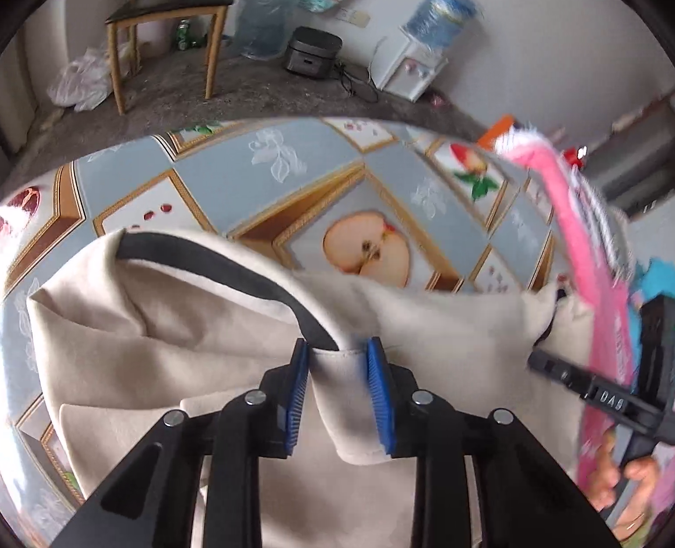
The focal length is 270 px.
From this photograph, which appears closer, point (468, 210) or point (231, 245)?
point (231, 245)

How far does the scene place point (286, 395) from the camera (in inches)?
3.03

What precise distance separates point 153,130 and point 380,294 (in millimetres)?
927

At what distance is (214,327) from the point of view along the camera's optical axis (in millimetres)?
125

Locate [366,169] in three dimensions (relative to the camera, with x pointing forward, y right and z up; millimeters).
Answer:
(212, 24, 87)

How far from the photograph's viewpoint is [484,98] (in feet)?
4.36

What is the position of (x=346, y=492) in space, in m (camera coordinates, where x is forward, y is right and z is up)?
(0.115, 0.006, -0.122)

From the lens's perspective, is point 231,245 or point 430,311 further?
point 430,311

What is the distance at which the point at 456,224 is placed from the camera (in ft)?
0.76

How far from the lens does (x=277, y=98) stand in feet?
2.82

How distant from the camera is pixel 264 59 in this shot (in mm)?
936

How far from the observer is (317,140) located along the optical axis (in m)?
0.20

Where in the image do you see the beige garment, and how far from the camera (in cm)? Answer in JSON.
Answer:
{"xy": [158, 338], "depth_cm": 10.9}

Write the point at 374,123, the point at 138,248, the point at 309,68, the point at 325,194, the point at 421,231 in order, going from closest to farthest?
the point at 138,248, the point at 325,194, the point at 421,231, the point at 374,123, the point at 309,68

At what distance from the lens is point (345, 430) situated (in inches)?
4.08

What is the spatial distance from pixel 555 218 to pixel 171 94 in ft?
3.89

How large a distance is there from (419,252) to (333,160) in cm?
9.9

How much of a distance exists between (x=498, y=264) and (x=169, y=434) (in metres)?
0.28
